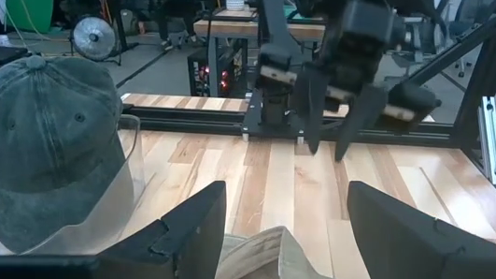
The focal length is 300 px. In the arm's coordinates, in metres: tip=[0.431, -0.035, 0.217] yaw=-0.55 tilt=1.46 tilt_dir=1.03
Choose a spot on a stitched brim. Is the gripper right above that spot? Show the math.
Stitched brim: pixel (26, 216)
Where the gripper would land: below the picture
Gap right in the picture ≈ -0.281 m
Gap up in the picture ≈ 0.176 m
Picture right, in the arm's axes = (cos(yaw), sin(yaw)) = (cos(-0.55), sin(-0.55)) = (0.853, -0.523)
Picture up, in the arm's axes = (-sin(yaw), cos(yaw)) = (0.523, 0.853)
Move = gap right · picture right + gap up · picture up = -0.281 · (0.853, -0.523) + 0.176 · (0.523, 0.853) = (-0.148, 0.297) m
Target = tip + move = (0.431, -0.035) + (-0.148, 0.297) = (0.283, 0.262) m
Length of the move = √((-0.148)² + 0.297²) = 0.332 m
Lined up (within 0.02 m)? 0.332 ≥ 0.02, so no
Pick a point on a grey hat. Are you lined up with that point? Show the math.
Grey hat: pixel (42, 155)
Where the gripper would land: below the picture
Gap right in the picture ≈ -0.253 m
Gap up in the picture ≈ 0.197 m
Picture right, in the arm's axes = (cos(yaw), sin(yaw)) = (cos(-0.55), sin(-0.55)) = (0.853, -0.523)
Picture up, in the arm's axes = (-sin(yaw), cos(yaw)) = (0.523, 0.853)
Move = gap right · picture right + gap up · picture up = -0.253 · (0.853, -0.523) + 0.197 · (0.523, 0.853) = (-0.113, 0.300) m
Target = tip + move = (0.431, -0.035) + (-0.113, 0.300) = (0.318, 0.265) m
Length of the move = √((-0.113)² + 0.300²) = 0.321 m
Lined up (within 0.02 m)? 0.321 ≥ 0.02, so no
